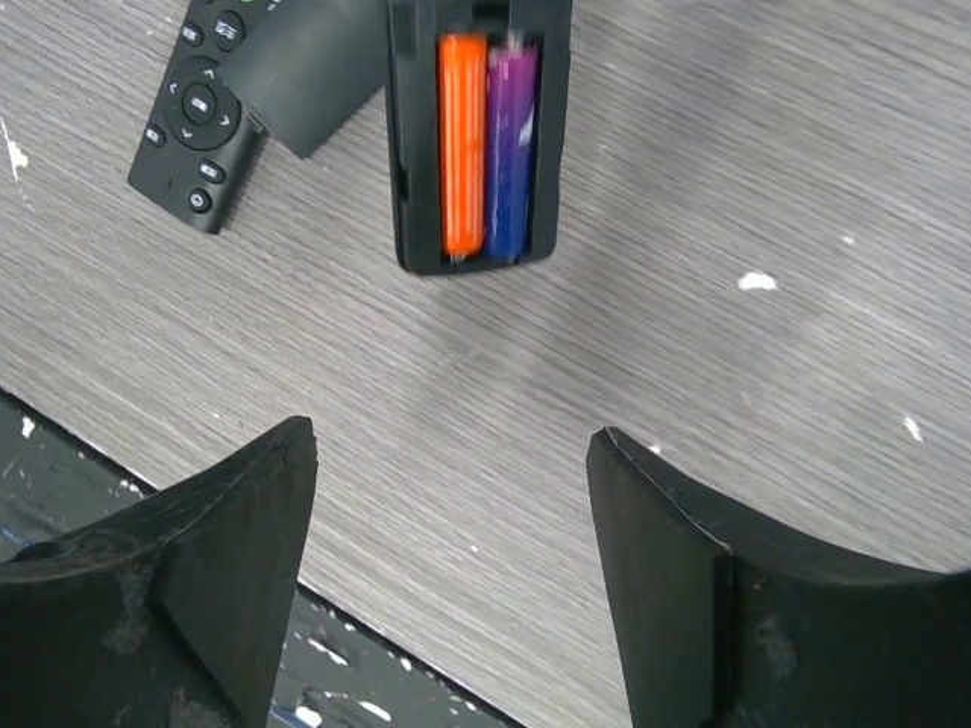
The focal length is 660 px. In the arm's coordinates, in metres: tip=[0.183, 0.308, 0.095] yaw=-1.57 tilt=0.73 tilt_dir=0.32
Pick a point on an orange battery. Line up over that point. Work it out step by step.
Orange battery: pixel (461, 46)
Spot straight below the gripper: (519, 370)
Gap right in the image ~ 0.006 m (measured parallel to the ground, though from here the point appears left of the landing spot)
Gap up in the image ~ 0.080 m
Image right, in the arm's axes = (cos(yaw), sin(yaw)) = (cos(-1.57), sin(-1.57)) = (0.001, -1.000)
Image up, in the arm's axes = (-sin(yaw), cos(yaw)) = (1.000, 0.001)
Move = gap right * image right + gap up * image up = 0.006 * (0.001, -1.000) + 0.080 * (1.000, 0.001) = (0.080, -0.006) m
Target = tip + move = (0.183, 0.308) + (0.080, -0.006) = (0.263, 0.302) m
Distance to move = sqrt(0.080**2 + (-0.006)**2) = 0.080 m
Already lined up (within 0.02 m)? 0.080 >= 0.02, so no
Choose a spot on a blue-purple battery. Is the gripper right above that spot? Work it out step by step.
Blue-purple battery: pixel (515, 59)
Spot straight below the gripper: (519, 370)
Gap right in the image ~ 0.015 m
Gap up in the image ~ 0.079 m
Image right, in the arm's axes = (cos(yaw), sin(yaw)) = (cos(-1.57), sin(-1.57)) = (0.001, -1.000)
Image up, in the arm's axes = (-sin(yaw), cos(yaw)) = (1.000, 0.001)
Move = gap right * image right + gap up * image up = 0.015 * (0.001, -1.000) + 0.079 * (1.000, 0.001) = (0.079, -0.015) m
Target = tip + move = (0.183, 0.308) + (0.079, -0.015) = (0.262, 0.293) m
Distance to move = sqrt(0.079**2 + (-0.015)**2) = 0.080 m
Lined up (within 0.02 m)? 0.080 >= 0.02, so no
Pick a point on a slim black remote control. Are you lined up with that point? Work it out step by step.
Slim black remote control: pixel (202, 135)
Spot straight below the gripper: (519, 370)
Gap right in the image ~ -0.106 m
Gap up in the image ~ 0.079 m
Image right, in the arm's axes = (cos(yaw), sin(yaw)) = (cos(-1.57), sin(-1.57)) = (0.001, -1.000)
Image up, in the arm's axes = (-sin(yaw), cos(yaw)) = (1.000, 0.001)
Move = gap right * image right + gap up * image up = -0.106 * (0.001, -1.000) + 0.079 * (1.000, 0.001) = (0.079, 0.106) m
Target = tip + move = (0.183, 0.308) + (0.079, 0.106) = (0.262, 0.414) m
Distance to move = sqrt(0.079**2 + 0.106**2) = 0.132 m
Lined up (within 0.02 m)? 0.132 >= 0.02, so no
